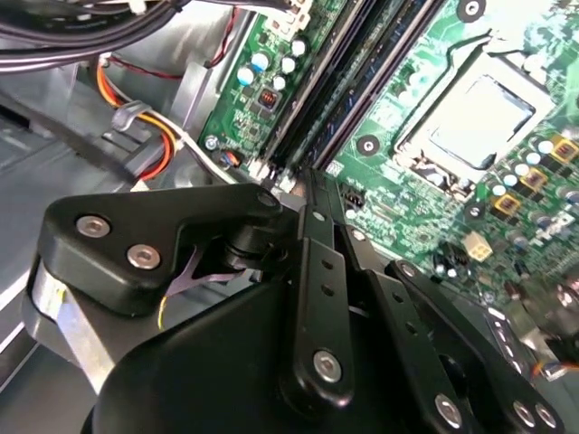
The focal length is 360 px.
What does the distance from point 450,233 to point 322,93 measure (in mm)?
116

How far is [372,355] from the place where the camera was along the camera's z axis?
8.2cm

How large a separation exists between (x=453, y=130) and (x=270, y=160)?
9.3 centimetres

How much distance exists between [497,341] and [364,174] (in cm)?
14.4

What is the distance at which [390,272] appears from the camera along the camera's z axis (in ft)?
0.400

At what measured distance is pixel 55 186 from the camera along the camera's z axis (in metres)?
0.123

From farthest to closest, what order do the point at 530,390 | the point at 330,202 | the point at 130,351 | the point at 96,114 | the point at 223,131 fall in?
the point at 223,131 > the point at 96,114 > the point at 330,202 > the point at 530,390 > the point at 130,351

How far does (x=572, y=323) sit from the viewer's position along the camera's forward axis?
203 mm

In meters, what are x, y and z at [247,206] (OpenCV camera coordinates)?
(-0.013, -0.002, 0.111)

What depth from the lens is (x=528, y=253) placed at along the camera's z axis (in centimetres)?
21.9

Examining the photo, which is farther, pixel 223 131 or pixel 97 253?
pixel 223 131

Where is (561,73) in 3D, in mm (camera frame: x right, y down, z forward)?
(127, -65, 165)

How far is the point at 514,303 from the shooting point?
236mm

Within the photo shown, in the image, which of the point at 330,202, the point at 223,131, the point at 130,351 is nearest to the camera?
the point at 130,351

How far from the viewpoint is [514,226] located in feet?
0.688

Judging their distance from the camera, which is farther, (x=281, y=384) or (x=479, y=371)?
(x=479, y=371)

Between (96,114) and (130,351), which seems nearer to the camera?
(130,351)

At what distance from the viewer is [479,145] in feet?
0.592

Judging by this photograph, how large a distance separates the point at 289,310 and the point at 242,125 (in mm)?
135

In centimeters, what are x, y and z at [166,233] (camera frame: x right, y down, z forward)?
(-2.8, 0.5, 8.4)

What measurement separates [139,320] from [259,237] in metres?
0.047

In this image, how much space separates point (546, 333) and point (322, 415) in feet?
0.698

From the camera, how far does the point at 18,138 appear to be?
7.92 inches
